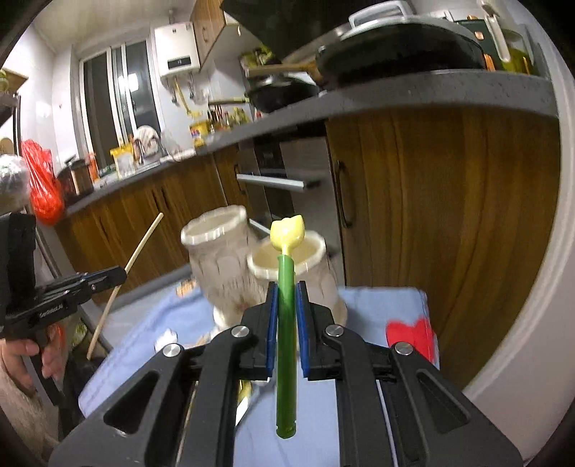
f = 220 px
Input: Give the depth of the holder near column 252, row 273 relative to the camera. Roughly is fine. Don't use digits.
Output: Eight inches.
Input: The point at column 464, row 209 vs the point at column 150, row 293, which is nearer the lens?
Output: The point at column 464, row 209.
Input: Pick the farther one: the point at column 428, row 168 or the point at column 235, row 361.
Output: The point at column 428, row 168.
